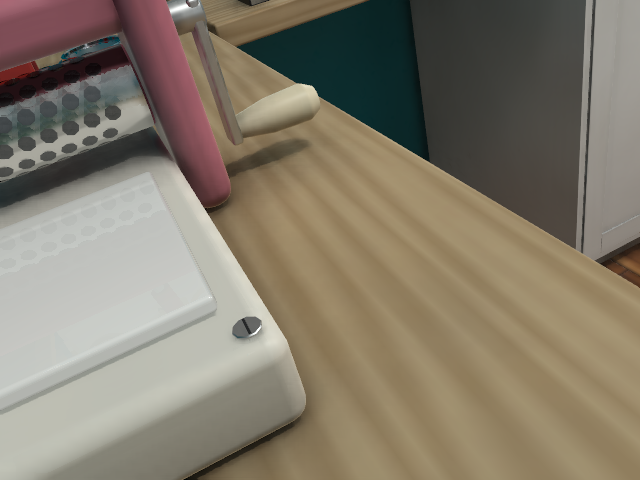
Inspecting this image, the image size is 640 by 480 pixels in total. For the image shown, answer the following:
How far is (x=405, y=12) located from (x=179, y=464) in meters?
1.54

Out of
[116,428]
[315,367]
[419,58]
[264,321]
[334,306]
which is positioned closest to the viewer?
[116,428]

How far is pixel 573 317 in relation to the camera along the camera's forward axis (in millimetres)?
209

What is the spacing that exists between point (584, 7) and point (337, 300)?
982mm

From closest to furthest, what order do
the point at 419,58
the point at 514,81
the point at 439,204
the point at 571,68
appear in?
the point at 439,204
the point at 571,68
the point at 514,81
the point at 419,58

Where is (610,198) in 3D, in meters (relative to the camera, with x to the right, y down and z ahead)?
(0.642, -0.092, 1.266)

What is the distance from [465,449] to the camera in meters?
0.18

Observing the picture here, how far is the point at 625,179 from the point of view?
49.52 inches

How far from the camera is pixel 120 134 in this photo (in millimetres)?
309

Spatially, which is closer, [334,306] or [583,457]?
[583,457]

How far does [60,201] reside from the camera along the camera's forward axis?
294mm

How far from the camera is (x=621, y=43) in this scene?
1.07 m

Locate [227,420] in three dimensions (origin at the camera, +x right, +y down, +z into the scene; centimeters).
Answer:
(-2.9, 5.7, 18.0)

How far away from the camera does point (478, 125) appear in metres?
1.44

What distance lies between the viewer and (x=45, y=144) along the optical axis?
28.9cm

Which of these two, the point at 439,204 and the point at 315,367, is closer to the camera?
the point at 315,367

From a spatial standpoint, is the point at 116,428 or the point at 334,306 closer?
the point at 116,428

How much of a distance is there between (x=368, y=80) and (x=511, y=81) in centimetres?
44.2

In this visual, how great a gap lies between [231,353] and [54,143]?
178 millimetres

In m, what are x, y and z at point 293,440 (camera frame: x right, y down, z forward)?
(-0.009, 0.067, 0.193)

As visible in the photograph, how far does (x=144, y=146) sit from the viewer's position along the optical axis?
0.33 m

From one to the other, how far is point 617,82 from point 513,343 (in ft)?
3.60

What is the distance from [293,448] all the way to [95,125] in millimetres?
196
